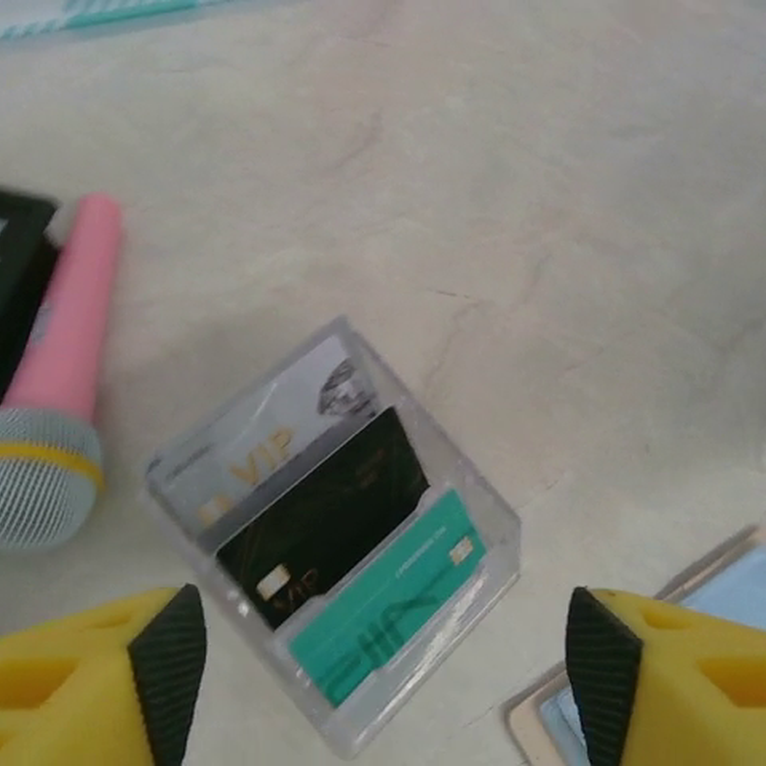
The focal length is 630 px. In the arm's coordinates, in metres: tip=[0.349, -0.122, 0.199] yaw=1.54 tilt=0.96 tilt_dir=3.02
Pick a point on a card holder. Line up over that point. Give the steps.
Card holder: at (355, 650)
Going straight down, the gripper lands at: (330, 683)
Offset right in the picture ≈ 0.009 m
Offset up in the picture ≈ 0.010 m
Picture right, in the arm's axes = (cos(yaw), sin(yaw)) = (cos(1.54), sin(1.54)) = (0.031, 1.000)
Picture up, in the arm's axes = (-sin(yaw), cos(yaw)) = (-1.000, 0.031)
Move = offset right · picture right + offset up · picture up = 0.009 · (0.031, 1.000) + 0.010 · (-1.000, 0.031) = (-0.010, 0.009) m
New position = tip + move = (0.349, -0.122) + (-0.010, 0.009) = (0.339, -0.113) m
Length of the move = √((-0.010)² + 0.009²) = 0.013 m
Lined up before moving (within 0.02 m)? 0.013 < 0.02, so yes
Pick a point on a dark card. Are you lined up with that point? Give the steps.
Dark card: at (313, 535)
Going straight down, the gripper lands at: (330, 683)
Offset right in the picture ≈ -0.009 m
Offset up in the picture ≈ 0.049 m
Picture right, in the arm's axes = (cos(yaw), sin(yaw)) = (cos(1.54), sin(1.54)) = (0.031, 1.000)
Picture up, in the arm's axes = (-sin(yaw), cos(yaw)) = (-1.000, 0.031)
Move = offset right · picture right + offset up · picture up = -0.009 · (0.031, 1.000) + 0.049 · (-1.000, 0.031) = (-0.049, -0.007) m
New position = tip + move = (0.349, -0.122) + (-0.049, -0.007) = (0.300, -0.129) m
Length of the move = √((-0.049)² + (-0.007)²) = 0.049 m
Lined up (within 0.02 m)? 0.049 ≥ 0.02, so no
